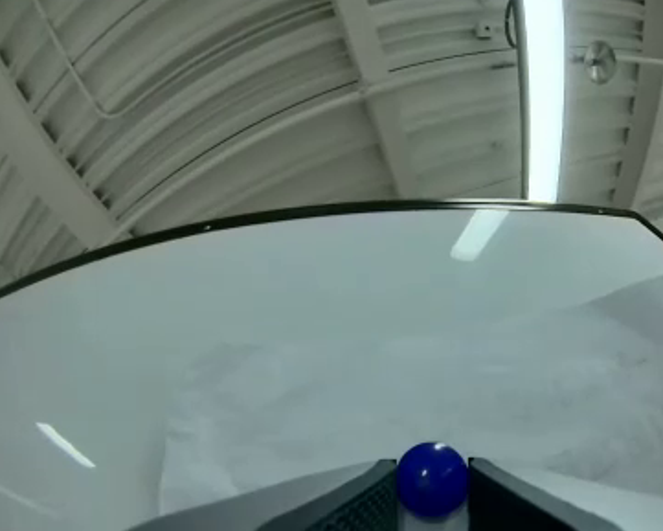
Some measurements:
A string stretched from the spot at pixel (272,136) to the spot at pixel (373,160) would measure 490 millimetres.
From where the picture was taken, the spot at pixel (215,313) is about 178 millimetres away.
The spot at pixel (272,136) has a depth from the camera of 1318 millimetres.
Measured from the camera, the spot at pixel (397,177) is 1356 millimetres away.
